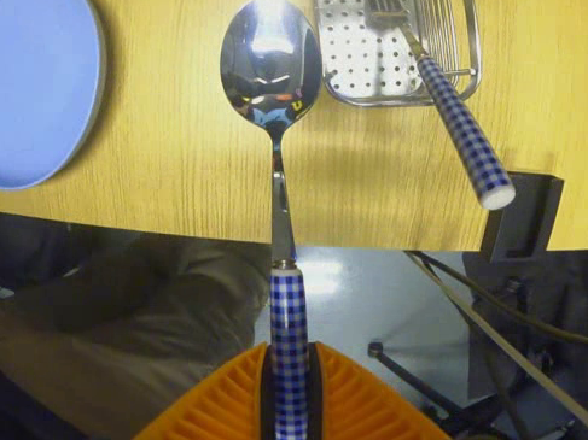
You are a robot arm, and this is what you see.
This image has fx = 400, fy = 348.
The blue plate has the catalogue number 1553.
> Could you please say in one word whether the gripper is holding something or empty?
Holding
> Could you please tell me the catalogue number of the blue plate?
It is 1553.
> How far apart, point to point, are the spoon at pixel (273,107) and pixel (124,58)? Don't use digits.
nineteen centimetres
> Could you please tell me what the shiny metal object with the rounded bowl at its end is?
It is a spoon with a blue and white checked handle.
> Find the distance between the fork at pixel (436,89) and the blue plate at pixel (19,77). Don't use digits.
thirty-two centimetres
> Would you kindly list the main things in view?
There is a spoon, a fork, a blue plate, a metal wire basket with a perforated base, a wooden table and an orange gripper.
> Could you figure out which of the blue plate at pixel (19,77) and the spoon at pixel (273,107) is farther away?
the blue plate
